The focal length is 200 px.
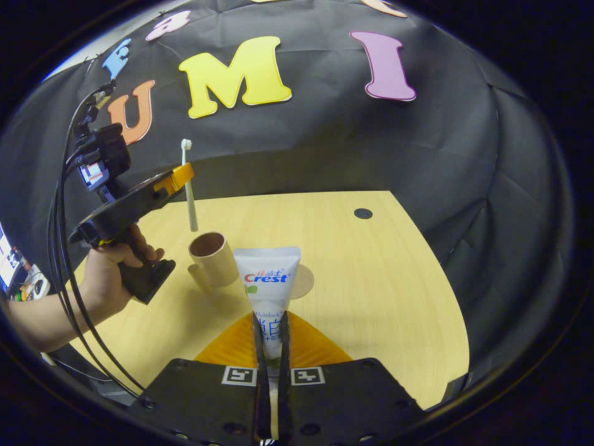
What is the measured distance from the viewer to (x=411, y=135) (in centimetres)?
48.7

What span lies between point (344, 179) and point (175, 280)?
580 millimetres

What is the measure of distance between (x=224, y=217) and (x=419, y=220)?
2.287ft

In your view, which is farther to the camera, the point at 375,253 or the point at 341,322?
the point at 375,253

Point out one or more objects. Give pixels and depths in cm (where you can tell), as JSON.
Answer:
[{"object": "brown cylindrical cup", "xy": [213, 257], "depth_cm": 30.6}, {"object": "white toothpaste tube", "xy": [266, 279], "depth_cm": 11.6}, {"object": "slim white toothbrush", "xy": [188, 186]}]

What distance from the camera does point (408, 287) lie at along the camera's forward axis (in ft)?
1.075

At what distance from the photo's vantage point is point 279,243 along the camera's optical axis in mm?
459

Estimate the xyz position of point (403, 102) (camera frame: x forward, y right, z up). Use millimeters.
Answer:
(424, 326, 400)

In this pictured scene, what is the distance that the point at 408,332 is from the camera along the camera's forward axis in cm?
24.7

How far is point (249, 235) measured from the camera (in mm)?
487

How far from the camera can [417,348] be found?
8.50 inches

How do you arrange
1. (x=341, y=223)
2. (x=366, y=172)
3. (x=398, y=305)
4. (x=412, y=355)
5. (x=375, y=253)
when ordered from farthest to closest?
(x=366, y=172) → (x=341, y=223) → (x=375, y=253) → (x=398, y=305) → (x=412, y=355)

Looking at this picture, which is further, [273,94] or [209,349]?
[273,94]

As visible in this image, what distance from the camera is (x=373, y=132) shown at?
50.9 centimetres

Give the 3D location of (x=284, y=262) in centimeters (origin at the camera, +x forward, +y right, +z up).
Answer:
(11.7, -0.7, -2.7)

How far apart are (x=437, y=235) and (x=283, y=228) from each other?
2.141 feet

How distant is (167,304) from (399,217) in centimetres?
62.8

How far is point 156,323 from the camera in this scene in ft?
0.865
